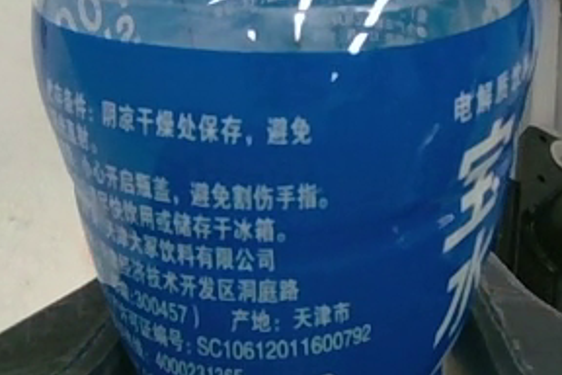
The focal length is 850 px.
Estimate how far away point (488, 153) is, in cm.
8.5
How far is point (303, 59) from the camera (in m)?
0.071
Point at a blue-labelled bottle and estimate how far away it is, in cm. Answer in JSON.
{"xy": [283, 10], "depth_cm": 7.2}
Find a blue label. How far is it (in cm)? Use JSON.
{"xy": [289, 172], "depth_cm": 7.4}
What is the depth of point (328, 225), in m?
0.078
